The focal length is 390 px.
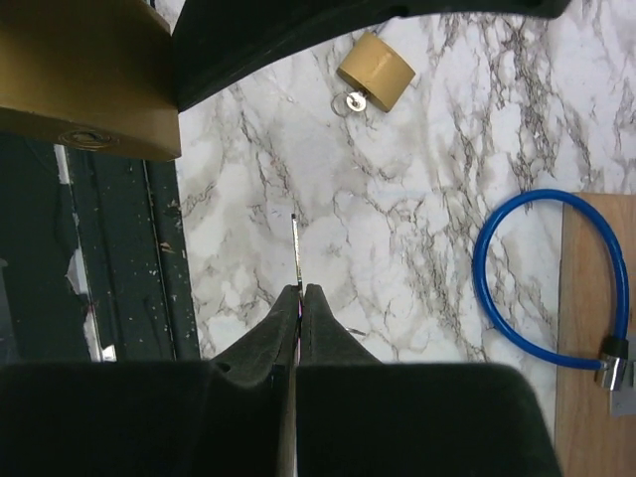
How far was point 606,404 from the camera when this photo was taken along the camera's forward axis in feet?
1.54

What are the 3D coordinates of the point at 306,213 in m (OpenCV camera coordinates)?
(-0.014, -0.027, 0.389)

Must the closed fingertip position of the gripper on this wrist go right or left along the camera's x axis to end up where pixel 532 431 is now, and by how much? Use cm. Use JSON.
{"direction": "right", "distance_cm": 2.3}

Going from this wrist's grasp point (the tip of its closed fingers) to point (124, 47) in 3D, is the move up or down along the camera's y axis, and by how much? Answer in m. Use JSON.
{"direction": "up", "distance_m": 0.072}

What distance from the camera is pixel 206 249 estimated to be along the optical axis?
0.37 m

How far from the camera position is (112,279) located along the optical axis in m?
0.35

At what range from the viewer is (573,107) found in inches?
18.10

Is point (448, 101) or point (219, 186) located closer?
point (219, 186)

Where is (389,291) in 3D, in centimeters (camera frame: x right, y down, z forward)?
(7.2, 5.4, 41.2)

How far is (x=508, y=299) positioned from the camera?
447 millimetres

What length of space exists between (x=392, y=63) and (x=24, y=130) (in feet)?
1.17

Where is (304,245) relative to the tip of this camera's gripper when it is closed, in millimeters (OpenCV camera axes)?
(-10, -14, 240)

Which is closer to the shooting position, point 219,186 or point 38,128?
point 38,128

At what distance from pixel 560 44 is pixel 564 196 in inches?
7.14

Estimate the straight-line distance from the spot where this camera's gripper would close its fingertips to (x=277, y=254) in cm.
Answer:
23.7

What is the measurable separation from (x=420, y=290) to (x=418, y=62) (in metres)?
0.24

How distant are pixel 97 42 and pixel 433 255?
37.7cm

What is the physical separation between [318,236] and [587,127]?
35.8 centimetres

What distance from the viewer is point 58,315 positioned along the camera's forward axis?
0.34 metres

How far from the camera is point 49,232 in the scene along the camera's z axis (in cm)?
33.5

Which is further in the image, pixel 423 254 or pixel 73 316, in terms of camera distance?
pixel 423 254

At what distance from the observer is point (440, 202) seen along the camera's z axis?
0.42 meters

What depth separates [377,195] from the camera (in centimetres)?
40.5

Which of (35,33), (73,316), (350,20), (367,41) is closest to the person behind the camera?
(35,33)

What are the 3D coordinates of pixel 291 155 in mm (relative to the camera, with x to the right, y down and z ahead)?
(-28, -84, 384)

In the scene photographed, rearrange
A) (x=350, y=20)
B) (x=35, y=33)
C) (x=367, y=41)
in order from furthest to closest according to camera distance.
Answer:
(x=367, y=41), (x=350, y=20), (x=35, y=33)

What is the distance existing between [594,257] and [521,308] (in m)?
0.11
